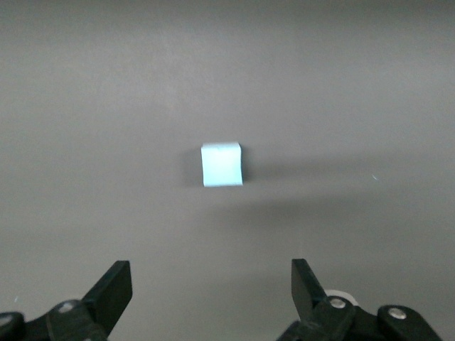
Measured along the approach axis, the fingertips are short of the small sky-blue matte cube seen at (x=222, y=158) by 0.272 m.
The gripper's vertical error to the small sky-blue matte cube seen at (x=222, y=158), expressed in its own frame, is 0.063 m up.
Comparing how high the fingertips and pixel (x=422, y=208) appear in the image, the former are lower.
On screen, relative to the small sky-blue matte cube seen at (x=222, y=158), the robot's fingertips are lower.
